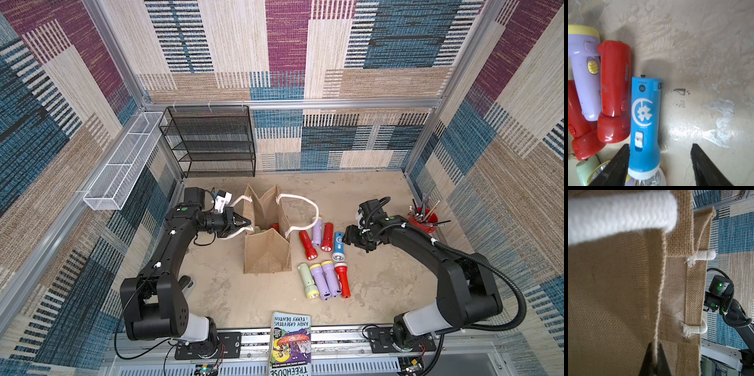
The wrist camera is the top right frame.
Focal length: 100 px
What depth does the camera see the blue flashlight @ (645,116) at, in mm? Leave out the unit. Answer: 124
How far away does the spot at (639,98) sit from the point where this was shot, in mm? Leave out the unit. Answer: 123
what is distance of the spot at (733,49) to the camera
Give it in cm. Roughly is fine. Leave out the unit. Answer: 11
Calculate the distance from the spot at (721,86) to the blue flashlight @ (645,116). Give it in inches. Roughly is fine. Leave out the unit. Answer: 4
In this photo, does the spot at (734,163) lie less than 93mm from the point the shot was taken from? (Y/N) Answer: N
